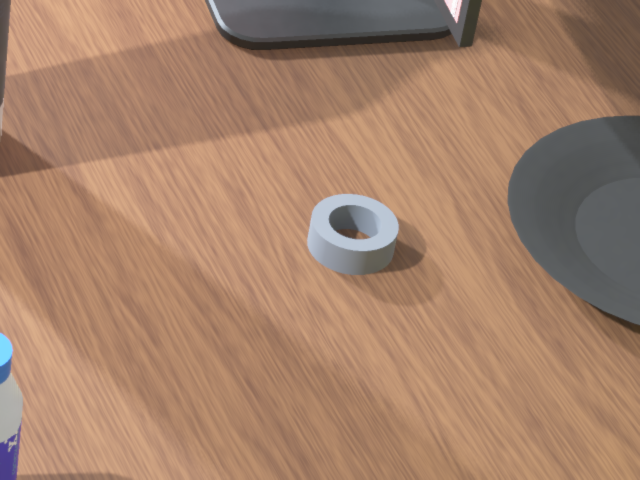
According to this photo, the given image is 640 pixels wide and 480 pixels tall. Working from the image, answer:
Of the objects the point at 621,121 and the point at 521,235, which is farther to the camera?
the point at 621,121

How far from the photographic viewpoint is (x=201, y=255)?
1467 millimetres

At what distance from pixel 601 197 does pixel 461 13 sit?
18.5 cm

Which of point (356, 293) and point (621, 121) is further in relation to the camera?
point (621, 121)

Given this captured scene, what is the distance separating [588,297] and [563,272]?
2.7cm

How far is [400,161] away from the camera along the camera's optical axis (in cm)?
156.3

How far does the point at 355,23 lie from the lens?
5.428ft

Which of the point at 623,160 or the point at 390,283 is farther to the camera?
the point at 623,160

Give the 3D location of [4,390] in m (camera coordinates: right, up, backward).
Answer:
(-0.156, -0.074, -1.224)

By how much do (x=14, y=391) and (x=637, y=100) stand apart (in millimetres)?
578

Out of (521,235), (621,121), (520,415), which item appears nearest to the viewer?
(520,415)

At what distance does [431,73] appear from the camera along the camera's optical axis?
1640 millimetres

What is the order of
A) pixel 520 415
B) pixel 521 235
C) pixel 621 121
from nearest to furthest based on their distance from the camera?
1. pixel 520 415
2. pixel 521 235
3. pixel 621 121

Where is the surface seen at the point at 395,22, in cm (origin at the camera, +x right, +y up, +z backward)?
(5.1, 14.6, -166.2)

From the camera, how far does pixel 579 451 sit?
1385 millimetres

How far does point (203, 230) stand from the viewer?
1485 mm

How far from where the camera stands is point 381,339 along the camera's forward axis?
1433 mm

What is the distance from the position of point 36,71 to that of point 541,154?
1.067 feet

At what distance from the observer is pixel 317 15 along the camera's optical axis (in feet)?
5.431

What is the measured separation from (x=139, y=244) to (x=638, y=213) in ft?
1.040

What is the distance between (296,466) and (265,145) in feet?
0.919

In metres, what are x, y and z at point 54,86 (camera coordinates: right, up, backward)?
(-0.168, 0.097, -1.573)

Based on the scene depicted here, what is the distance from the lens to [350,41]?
5.405 feet
